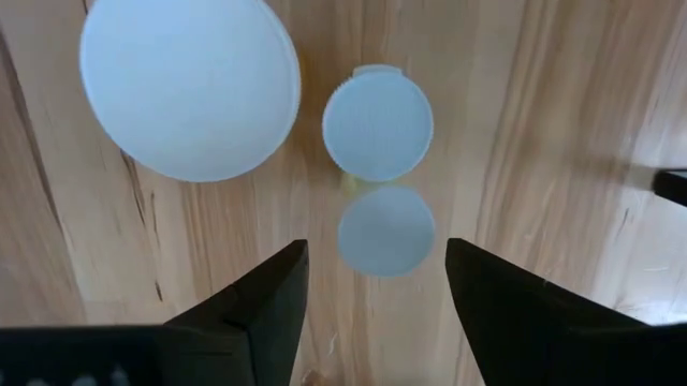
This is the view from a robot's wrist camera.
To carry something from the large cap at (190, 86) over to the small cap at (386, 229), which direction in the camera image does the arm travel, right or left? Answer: Right
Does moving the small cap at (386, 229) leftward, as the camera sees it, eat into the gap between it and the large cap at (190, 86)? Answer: Yes
